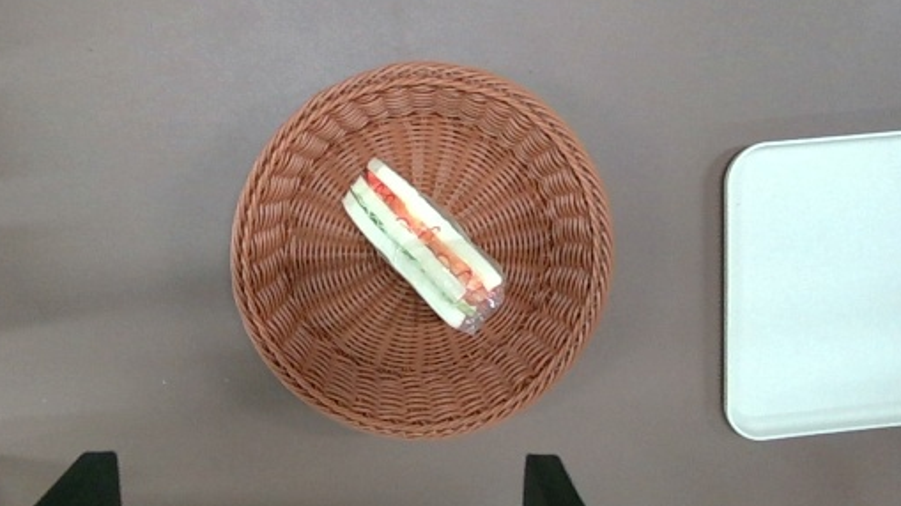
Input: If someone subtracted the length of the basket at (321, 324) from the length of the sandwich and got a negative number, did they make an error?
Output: no
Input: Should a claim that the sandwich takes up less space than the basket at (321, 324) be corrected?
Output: no
